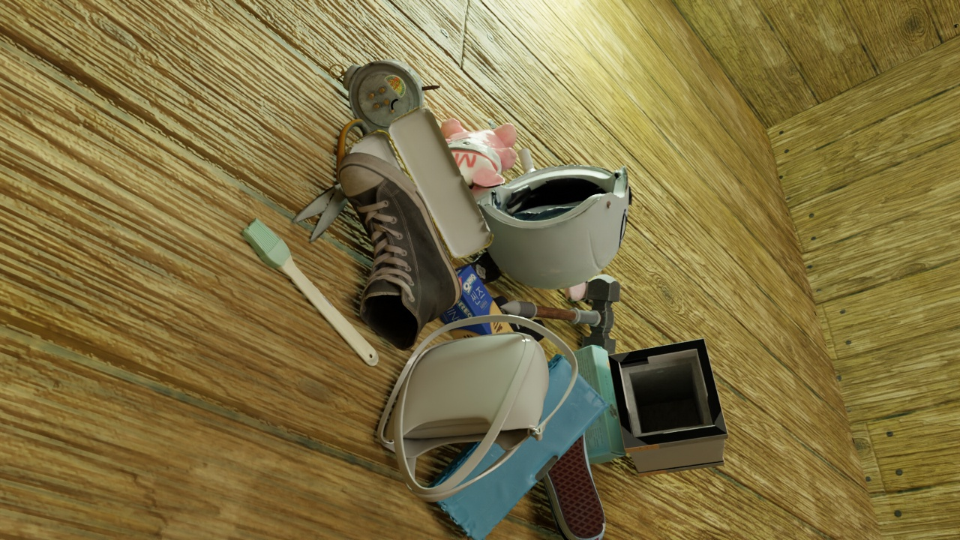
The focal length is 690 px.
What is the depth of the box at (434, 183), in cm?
91.0
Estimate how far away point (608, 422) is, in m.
1.050
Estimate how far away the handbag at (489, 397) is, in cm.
75.1
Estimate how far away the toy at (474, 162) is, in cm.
102.4
